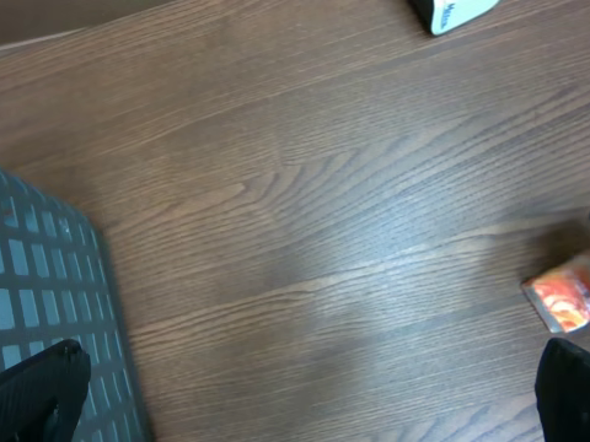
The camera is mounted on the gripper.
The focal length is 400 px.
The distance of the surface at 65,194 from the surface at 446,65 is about 0.457 meters.
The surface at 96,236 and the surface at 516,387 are 0.450 meters apart.
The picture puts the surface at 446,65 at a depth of 0.440 meters.
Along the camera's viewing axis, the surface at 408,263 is 0.408 meters out.
